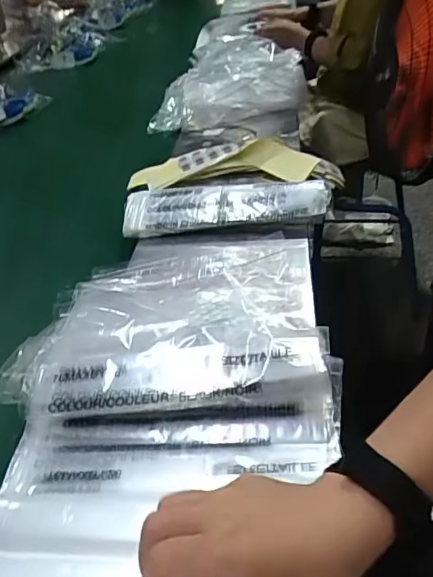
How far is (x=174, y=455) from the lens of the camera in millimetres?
431

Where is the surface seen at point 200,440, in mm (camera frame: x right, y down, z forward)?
(-14, 130, 444)

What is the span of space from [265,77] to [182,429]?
2.978 ft

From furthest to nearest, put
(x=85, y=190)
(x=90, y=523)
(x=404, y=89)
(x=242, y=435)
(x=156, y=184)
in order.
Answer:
(x=85, y=190) > (x=156, y=184) > (x=404, y=89) > (x=242, y=435) > (x=90, y=523)

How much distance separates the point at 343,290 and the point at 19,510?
1.539 meters

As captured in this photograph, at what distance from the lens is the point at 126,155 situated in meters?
1.194

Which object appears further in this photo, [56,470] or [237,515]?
[56,470]

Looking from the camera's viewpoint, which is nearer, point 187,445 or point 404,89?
point 187,445

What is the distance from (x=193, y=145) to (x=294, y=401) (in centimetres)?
72.2

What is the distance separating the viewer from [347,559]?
27.1 centimetres

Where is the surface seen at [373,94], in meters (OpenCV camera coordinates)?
(0.264, -0.327, 0.860)

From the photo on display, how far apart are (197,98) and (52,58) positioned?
826 millimetres

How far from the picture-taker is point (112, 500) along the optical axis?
40.8cm

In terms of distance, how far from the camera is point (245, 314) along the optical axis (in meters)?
0.504

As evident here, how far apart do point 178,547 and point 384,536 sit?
11.0 cm

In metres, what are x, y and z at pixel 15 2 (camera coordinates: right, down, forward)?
(-0.927, -1.319, 2.343)

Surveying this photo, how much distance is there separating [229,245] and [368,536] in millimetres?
478

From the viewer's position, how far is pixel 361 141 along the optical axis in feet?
4.377

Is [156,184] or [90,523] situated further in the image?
[156,184]

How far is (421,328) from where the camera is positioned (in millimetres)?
1737

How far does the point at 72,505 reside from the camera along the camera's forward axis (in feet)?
1.335

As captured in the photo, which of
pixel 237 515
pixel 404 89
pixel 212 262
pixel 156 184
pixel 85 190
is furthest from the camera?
pixel 85 190

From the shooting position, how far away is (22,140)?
4.342 ft
